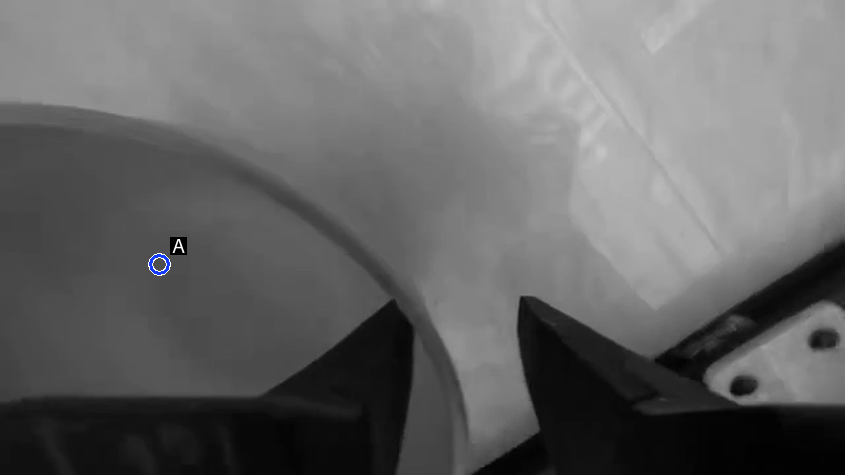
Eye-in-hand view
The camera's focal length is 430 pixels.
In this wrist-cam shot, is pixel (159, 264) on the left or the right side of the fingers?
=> Left.
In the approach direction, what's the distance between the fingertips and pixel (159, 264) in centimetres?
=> 2.5 centimeters.
